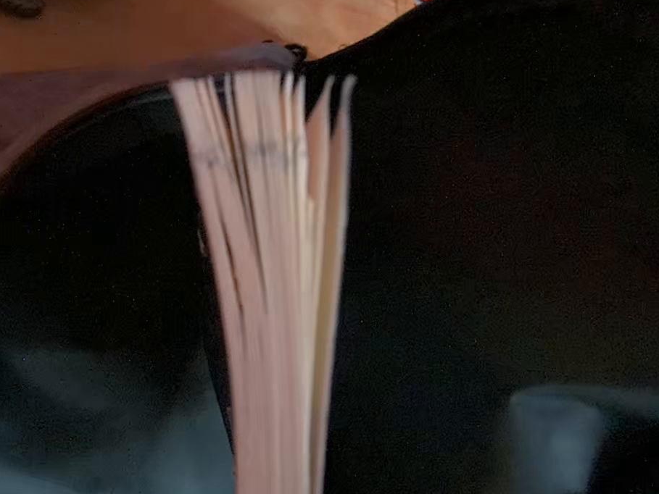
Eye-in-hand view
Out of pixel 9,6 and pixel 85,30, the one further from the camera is pixel 85,30.
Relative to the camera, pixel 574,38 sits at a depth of 12.5 cm.
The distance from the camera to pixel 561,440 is 15.9 cm.
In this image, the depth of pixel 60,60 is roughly 22.8 cm.
